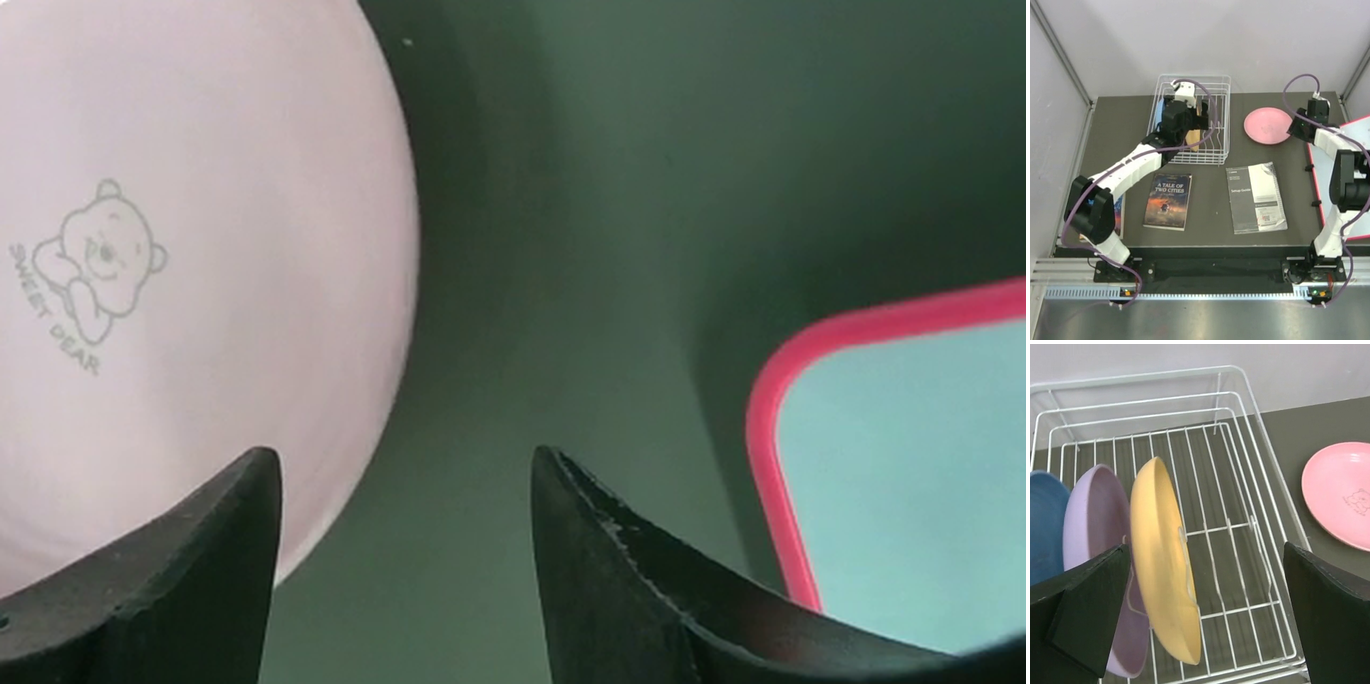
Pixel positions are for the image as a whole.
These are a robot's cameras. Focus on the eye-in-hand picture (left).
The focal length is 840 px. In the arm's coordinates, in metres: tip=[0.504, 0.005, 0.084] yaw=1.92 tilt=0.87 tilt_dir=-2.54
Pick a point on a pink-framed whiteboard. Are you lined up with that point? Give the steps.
Pink-framed whiteboard: at (939, 475)
Spot straight below the gripper: (473, 425)
Gap right in the picture ≈ 0.088 m
Gap up in the picture ≈ 0.002 m
Picture right, in the arm's axes = (cos(yaw), sin(yaw)) = (cos(1.92), sin(1.92)) = (-0.342, 0.940)
Picture up, in the arm's axes = (-sin(yaw), cos(yaw)) = (-0.940, -0.342)
Move = gap right · picture right + gap up · picture up = 0.088 · (-0.342, 0.940) + 0.002 · (-0.940, -0.342) = (-0.032, 0.082) m
New position = tip + move = (0.504, 0.005) + (-0.032, 0.082) = (0.472, 0.087) m
Length of the move = √((-0.032)² + 0.082²) = 0.088 m
Lined up (within 0.02 m)? 0.088 ≥ 0.02, so no
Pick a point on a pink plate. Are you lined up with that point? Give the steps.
Pink plate: at (65, 216)
Spot straight below the gripper: (473, 425)
Gap right in the picture ≈ -0.109 m
Gap up in the picture ≈ 0.051 m
Picture right, in the arm's axes = (cos(yaw), sin(yaw)) = (cos(1.92), sin(1.92)) = (-0.342, 0.940)
Picture up, in the arm's axes = (-sin(yaw), cos(yaw)) = (-0.940, -0.342)
Move = gap right · picture right + gap up · picture up = -0.109 · (-0.342, 0.940) + 0.051 · (-0.940, -0.342) = (-0.011, -0.120) m
New position = tip + move = (0.504, 0.005) + (-0.011, -0.120) = (0.493, -0.115) m
Length of the move = √((-0.011)² + (-0.120)²) = 0.121 m
Lined up (within 0.02 m)? 0.121 ≥ 0.02, so no
